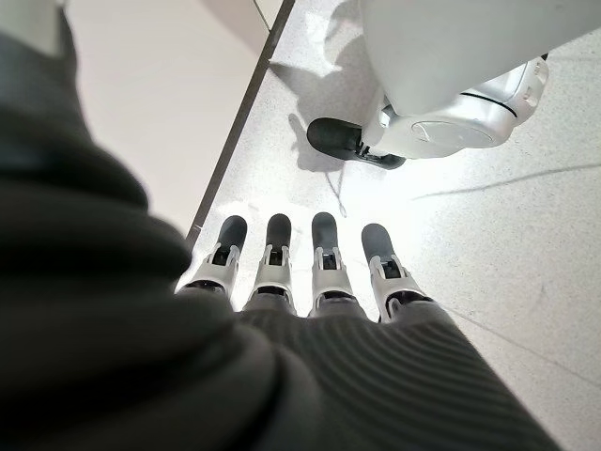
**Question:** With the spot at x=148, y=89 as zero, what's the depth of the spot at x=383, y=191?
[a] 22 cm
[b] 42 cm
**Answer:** a

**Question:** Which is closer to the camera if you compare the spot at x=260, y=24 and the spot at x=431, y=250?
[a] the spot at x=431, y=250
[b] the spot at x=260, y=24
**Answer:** b

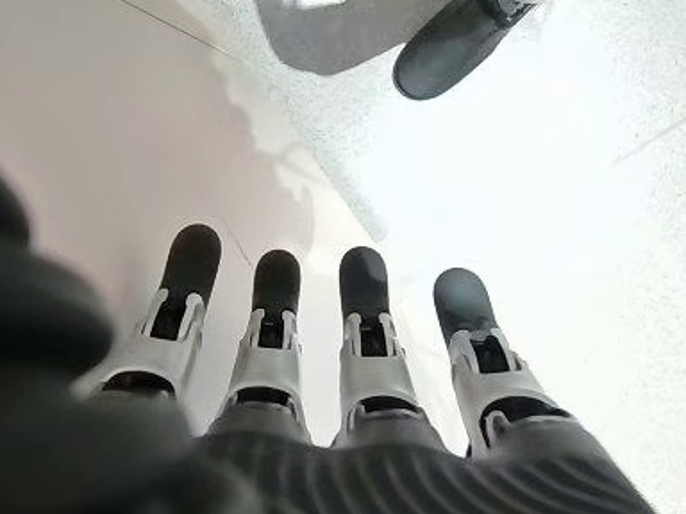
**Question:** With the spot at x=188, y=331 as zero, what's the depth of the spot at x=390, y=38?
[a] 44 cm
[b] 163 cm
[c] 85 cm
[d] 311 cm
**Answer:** a

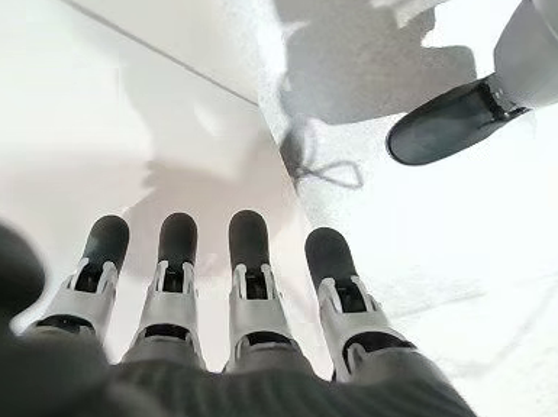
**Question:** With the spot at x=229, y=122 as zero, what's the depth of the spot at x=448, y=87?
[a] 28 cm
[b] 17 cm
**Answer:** b

